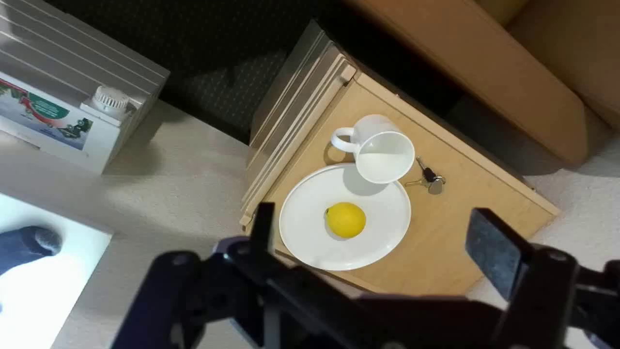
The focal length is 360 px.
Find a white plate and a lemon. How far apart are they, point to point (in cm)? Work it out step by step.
White plate: at (310, 240), depth ~ 74.6 cm
Lemon: at (345, 219), depth ~ 66.1 cm
Gap across the image ~ 8.5 cm
Depth gap = 74.6 - 66.1 = 8.5 cm
Distance = sqrt(gap across the image**2 + depth gap**2) = sqrt(8.5**2 + 8.5**2) = 12.0 cm
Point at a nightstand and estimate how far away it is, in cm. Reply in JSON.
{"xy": [448, 238], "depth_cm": 78.3}
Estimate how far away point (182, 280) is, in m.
0.097
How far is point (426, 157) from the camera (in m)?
0.676
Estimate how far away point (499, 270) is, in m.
0.137
